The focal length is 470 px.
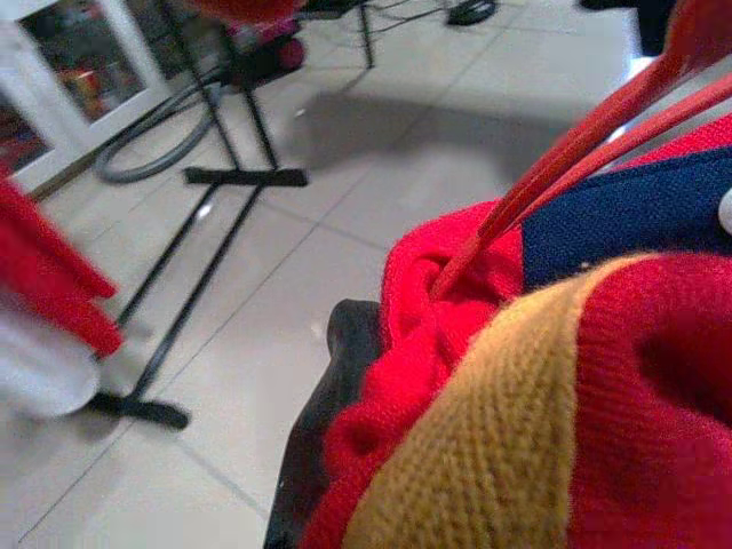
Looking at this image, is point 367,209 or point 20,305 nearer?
point 20,305

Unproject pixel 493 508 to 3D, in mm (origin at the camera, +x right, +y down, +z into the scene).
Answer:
(11, 22, 44)

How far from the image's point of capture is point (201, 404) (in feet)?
2.895

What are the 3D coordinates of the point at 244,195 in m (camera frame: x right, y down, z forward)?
(-0.341, -0.214, 1.230)

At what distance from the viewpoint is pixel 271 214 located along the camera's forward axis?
1161 millimetres

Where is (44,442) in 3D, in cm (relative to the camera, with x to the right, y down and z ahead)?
(-64.3, 32.5, 90.2)

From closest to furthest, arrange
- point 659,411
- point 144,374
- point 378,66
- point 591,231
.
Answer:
point 659,411
point 591,231
point 144,374
point 378,66

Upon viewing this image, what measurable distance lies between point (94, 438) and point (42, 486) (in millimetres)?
108

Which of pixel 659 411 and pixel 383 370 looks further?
pixel 383 370

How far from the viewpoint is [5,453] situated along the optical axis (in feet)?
2.966

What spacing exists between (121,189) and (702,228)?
1.520m

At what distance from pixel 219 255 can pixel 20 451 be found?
0.544 metres

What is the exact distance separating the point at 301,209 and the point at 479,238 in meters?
1.093

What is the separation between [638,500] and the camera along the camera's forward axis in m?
0.042

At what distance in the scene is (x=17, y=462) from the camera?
0.886 meters

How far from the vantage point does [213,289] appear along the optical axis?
104.9 cm

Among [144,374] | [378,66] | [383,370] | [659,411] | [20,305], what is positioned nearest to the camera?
[659,411]

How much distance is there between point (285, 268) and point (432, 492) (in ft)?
3.324

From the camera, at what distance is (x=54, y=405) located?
747 mm

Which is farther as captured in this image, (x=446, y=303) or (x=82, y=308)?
(x=82, y=308)

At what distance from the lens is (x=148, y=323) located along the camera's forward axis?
1.027 meters

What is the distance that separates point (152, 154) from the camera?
1426 millimetres

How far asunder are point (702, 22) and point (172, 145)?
157.0 centimetres
